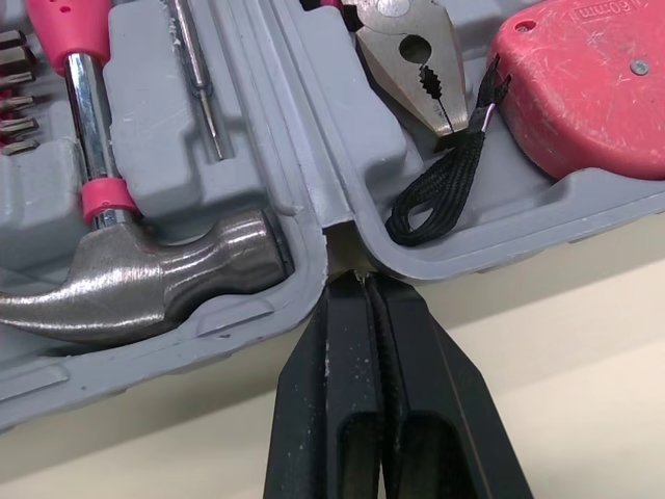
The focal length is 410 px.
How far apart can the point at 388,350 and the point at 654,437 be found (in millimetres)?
72

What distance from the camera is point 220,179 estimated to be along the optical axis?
4.01 inches

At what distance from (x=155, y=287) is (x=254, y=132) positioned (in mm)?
44

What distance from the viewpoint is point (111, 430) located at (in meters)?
0.09

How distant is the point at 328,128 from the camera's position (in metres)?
0.10

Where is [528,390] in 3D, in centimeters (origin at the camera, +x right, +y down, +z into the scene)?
(4.7, 3.3, 9.5)

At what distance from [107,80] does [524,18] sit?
11.5 cm

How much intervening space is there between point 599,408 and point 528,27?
0.327 feet

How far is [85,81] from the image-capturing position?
111 mm

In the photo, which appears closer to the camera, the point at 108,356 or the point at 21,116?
the point at 108,356

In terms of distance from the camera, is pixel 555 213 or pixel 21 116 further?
pixel 21 116

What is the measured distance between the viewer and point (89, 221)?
0.10m

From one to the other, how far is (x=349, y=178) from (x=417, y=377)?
0.05 meters

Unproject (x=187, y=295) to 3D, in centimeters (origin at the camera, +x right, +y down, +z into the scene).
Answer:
(-3.2, 1.0, 9.0)

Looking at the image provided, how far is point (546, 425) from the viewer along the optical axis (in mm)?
92

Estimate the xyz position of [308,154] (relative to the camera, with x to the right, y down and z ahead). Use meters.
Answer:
(-0.006, -0.023, 0.098)

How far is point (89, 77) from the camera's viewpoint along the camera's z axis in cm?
11.2

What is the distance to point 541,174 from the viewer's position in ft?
0.35

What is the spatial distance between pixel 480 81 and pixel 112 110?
0.10 m

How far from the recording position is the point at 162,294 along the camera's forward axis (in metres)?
0.09
